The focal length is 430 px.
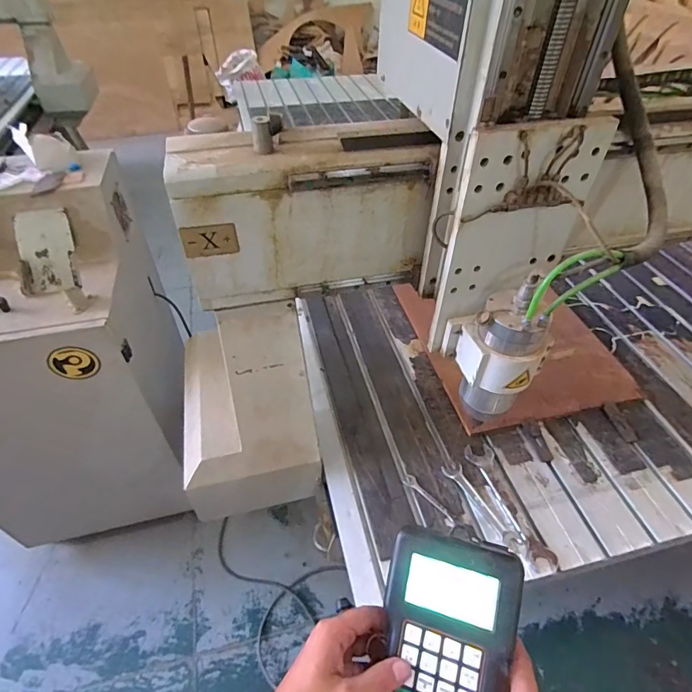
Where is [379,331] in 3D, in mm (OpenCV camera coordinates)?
(90, -39, 1159)

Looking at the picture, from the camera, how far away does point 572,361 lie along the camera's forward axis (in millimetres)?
1086

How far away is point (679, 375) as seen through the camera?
3.478ft

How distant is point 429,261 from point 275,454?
45.4cm

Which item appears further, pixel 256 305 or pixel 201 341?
pixel 201 341

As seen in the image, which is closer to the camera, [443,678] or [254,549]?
[443,678]

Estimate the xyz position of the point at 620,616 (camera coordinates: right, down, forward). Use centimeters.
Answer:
(85.0, 83.6, 134.1)

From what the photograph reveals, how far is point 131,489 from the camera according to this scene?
1.17 m

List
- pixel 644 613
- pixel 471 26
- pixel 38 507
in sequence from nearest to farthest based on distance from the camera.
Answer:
1. pixel 471 26
2. pixel 38 507
3. pixel 644 613

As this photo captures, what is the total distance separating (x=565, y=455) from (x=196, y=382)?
79.6 centimetres

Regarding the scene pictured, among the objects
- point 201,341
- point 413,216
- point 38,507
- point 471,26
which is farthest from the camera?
point 38,507

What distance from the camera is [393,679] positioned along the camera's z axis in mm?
347

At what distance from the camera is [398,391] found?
1018 mm

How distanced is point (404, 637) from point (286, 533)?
1.23 m

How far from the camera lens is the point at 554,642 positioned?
1.32 metres

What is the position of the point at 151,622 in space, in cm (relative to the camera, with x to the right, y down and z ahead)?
(-59.5, 84.7, 133.0)

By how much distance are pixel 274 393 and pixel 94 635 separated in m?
1.12

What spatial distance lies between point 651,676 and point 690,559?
0.38 metres

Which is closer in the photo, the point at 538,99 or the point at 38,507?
the point at 538,99

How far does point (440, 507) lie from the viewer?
818 millimetres

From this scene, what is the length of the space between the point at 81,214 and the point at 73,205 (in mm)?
22

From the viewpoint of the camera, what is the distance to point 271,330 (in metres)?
0.81

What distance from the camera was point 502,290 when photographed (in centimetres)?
72.0
